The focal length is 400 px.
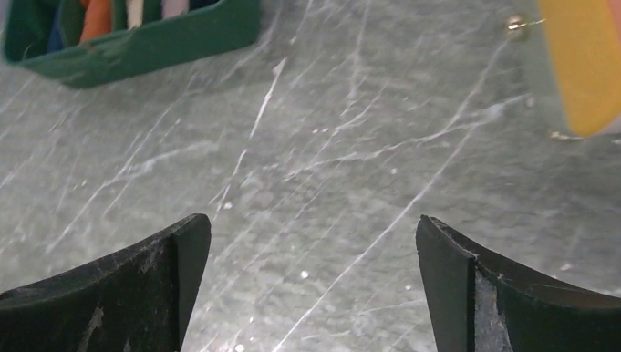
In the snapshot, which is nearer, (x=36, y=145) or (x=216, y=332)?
(x=216, y=332)

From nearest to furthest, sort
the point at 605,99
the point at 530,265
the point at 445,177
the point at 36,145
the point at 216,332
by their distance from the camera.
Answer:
the point at 605,99 → the point at 530,265 → the point at 445,177 → the point at 216,332 → the point at 36,145

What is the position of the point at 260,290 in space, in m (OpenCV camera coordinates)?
(-0.049, 0.113, 0.392)

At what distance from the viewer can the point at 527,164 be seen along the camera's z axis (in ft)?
1.12

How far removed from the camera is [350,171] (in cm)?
39.3

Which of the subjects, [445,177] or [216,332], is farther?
[216,332]

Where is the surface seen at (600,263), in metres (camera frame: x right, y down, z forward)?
(0.234, 0.070, 0.307)

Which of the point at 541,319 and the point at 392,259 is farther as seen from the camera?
the point at 392,259

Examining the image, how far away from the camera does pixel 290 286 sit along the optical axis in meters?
0.38

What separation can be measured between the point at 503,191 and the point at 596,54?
0.532 ft

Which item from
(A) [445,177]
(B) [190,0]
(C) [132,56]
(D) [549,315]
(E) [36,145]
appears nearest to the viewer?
(D) [549,315]

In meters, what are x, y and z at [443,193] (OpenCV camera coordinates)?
(0.123, 0.016, 0.359)

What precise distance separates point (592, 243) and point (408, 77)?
0.723 feet

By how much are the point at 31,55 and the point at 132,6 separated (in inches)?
5.69

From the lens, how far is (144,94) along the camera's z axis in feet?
1.65

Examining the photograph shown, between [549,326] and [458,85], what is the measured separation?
1.168 ft

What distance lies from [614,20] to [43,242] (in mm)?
589

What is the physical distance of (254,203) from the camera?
0.42 m

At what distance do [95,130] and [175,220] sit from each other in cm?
18.0

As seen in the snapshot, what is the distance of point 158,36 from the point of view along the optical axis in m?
0.43

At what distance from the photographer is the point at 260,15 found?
47.4cm

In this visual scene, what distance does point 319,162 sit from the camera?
1.332ft

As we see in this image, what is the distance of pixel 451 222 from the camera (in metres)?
0.35
